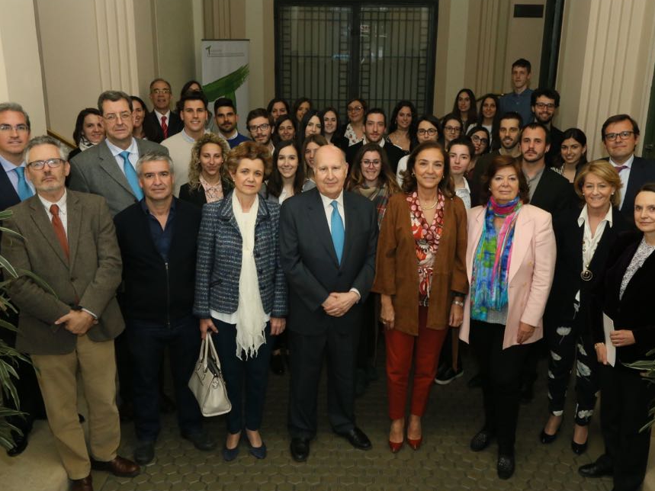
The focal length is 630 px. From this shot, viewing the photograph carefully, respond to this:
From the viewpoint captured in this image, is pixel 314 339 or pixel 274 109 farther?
pixel 274 109

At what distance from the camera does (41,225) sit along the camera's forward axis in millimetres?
2870

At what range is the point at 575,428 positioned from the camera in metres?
3.65

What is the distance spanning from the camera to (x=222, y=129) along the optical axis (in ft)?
16.1

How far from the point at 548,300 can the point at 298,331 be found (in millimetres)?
1401

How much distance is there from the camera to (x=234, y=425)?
3559 mm

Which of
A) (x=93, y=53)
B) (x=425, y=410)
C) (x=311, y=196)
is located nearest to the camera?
(x=311, y=196)

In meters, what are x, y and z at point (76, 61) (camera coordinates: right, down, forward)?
(-2.23, -1.64, 5.63)

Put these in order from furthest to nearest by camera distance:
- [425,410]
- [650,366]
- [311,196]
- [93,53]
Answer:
[93,53], [425,410], [311,196], [650,366]

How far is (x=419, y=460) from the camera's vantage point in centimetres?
354

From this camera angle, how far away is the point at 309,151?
421 centimetres

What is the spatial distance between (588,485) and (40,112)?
12.5ft

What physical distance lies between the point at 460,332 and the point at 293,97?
23.0 ft

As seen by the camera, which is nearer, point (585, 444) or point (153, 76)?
point (585, 444)

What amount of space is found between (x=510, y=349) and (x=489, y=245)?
0.55 metres

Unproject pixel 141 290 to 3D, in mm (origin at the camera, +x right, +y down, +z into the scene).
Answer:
(-954, 229, 3237)

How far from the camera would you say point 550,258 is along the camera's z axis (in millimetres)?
3197

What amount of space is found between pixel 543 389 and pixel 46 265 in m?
3.26

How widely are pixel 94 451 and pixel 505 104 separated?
5.01 m

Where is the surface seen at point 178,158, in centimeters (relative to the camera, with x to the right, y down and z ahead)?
(-104, -60, 438)

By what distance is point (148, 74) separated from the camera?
625 cm

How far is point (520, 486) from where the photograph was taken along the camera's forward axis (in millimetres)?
3332

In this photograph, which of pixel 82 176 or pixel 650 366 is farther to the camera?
pixel 82 176
